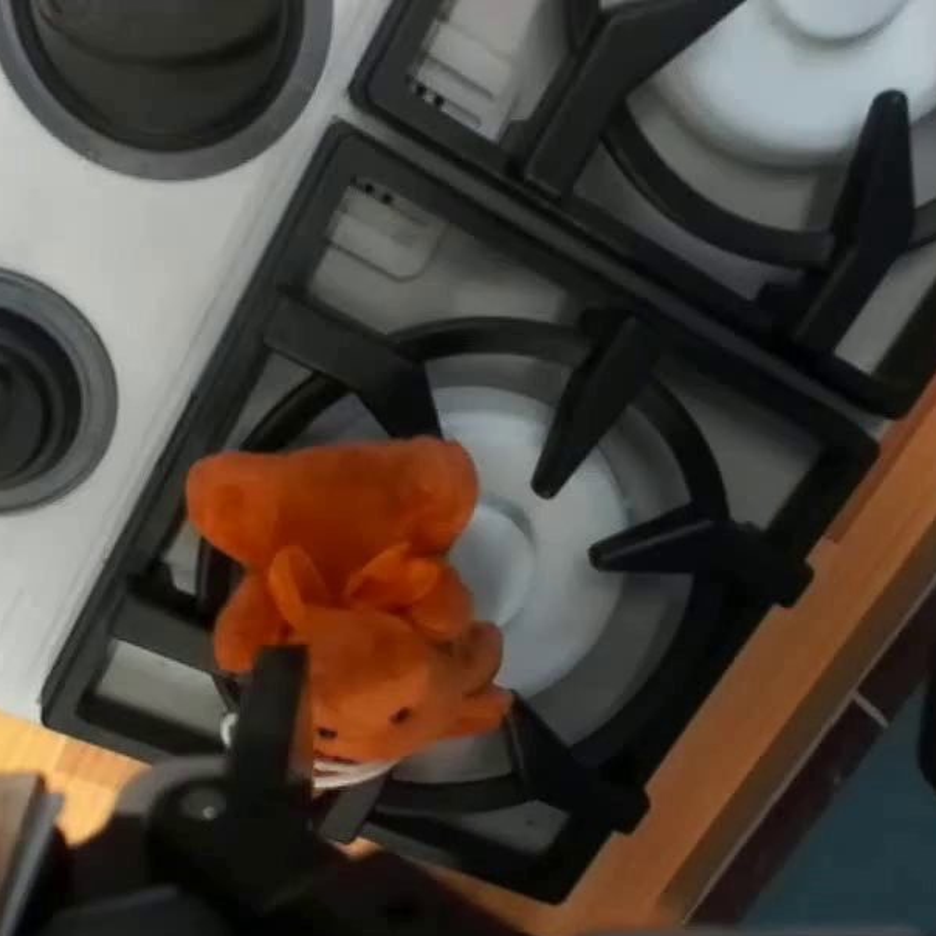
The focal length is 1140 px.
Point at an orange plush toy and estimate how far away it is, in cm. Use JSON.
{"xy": [375, 620], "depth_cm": 19.2}
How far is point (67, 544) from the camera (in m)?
0.225
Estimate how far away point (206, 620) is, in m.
0.224
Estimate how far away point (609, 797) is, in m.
0.257
